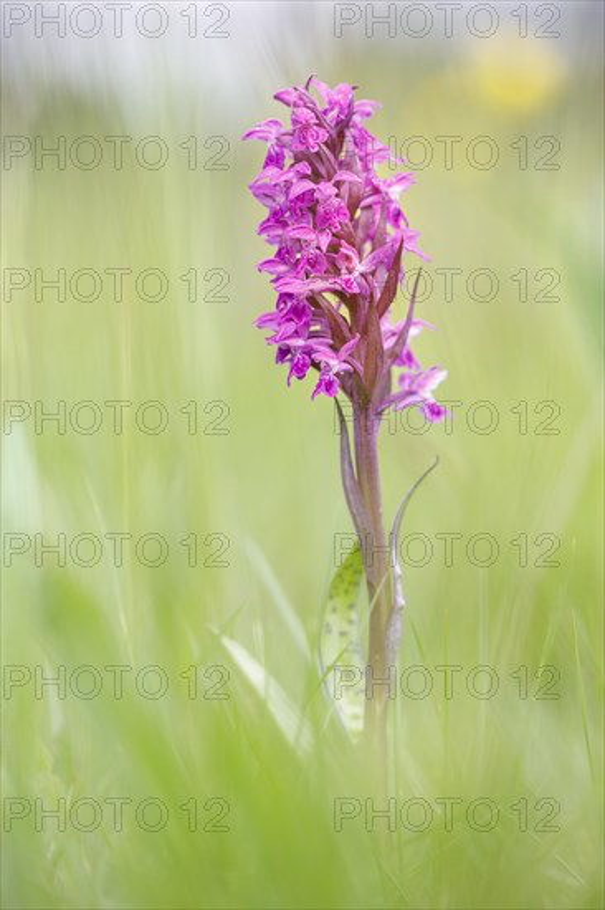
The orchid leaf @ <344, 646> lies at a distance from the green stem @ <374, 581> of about 2.0 cm.
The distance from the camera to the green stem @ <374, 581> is 37.1 cm.
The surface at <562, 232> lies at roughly 46.5 cm from the camera.
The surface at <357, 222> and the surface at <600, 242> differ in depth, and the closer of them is the surface at <357, 222>.
